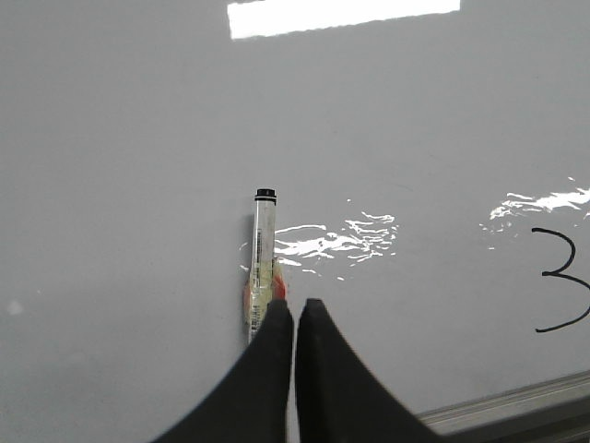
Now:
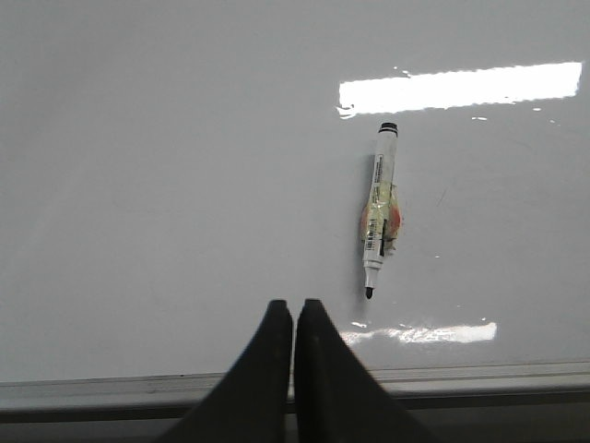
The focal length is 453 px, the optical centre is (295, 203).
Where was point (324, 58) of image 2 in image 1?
[184, 94]
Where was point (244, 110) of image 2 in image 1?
[92, 172]
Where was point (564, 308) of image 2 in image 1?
[443, 357]
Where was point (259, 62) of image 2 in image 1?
[102, 104]
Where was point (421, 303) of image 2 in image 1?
hidden
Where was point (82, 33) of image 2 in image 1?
out of view
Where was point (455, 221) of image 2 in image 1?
[341, 282]
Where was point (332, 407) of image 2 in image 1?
on the gripper
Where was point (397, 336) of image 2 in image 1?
hidden
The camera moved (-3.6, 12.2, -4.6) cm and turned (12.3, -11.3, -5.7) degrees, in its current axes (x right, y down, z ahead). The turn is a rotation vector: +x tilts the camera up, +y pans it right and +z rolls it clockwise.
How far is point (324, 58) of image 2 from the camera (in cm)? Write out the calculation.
Match in image 1: (184, 94)
Lens distortion: small
Corrected for the turn = (184, 94) rotated by (-12.3, 11.3, 5.7) degrees = (283, 189)
Disparity in y = 189 - 58 = 131 px
Pixels from centre = 189 - 203 = -14 px
Depth = (focal length * move down - pixels from centre * move ahead) / disparity = (453 * 12.2 - (-14) * (-4.6)) / 131 = (5526.6 - 64.4) / 131 = 5462.2 / 131 = 41.7 cm
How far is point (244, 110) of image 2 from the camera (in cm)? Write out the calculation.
Match in image 1: (92, 172)
Lens distortion: small
Corrected for the turn = (92, 172) rotated by (-12.3, 11.3, 5.7) degrees = (190, 254)
Disparity in y = 254 - 110 = 144 px
Pixels from centre = 254 - 203 = 51 px
Depth = (focal length * move down - pixels from centre * move ahead) / disparity = (453 * 12.2 - 51 * (-4.6)) / 144 = (5526.6 - (-234.6)) / 144 = 5761.2 / 144 = 40.0 cm
